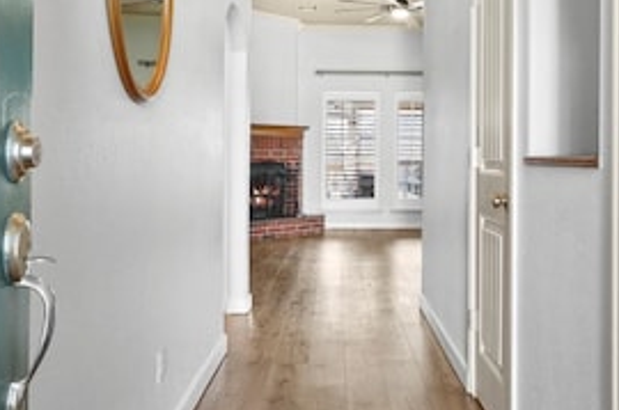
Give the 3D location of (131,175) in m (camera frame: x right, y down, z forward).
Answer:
(-0.53, -0.10, 2.30)

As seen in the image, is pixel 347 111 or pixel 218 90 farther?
pixel 347 111

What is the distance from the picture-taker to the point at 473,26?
3442mm

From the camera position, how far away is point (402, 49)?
10735mm

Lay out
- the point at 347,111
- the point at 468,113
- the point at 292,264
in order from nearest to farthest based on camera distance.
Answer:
the point at 468,113 < the point at 292,264 < the point at 347,111

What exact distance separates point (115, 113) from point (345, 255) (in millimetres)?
6195

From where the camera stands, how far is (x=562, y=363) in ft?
7.04

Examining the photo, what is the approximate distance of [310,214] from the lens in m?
10.7

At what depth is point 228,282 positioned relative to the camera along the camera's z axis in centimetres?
516

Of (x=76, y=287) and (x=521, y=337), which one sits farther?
(x=521, y=337)

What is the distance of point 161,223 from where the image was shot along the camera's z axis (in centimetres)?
272

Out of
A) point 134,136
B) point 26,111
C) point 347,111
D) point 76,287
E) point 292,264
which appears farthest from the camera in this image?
point 347,111

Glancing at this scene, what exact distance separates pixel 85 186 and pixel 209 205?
1.83 meters

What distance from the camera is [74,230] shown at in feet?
5.97

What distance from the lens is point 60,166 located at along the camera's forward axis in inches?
68.0

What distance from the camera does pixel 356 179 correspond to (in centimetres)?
1102

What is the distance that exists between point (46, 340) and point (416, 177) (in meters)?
10.1

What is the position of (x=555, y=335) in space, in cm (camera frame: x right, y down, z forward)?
(73, 38, 221)

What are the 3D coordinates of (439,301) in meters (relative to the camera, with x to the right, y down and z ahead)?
(0.78, 0.56, 4.47)

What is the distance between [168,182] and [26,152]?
5.80 ft

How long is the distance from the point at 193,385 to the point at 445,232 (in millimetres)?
1667

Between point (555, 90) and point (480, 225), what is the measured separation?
0.99 metres

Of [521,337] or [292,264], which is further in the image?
[292,264]
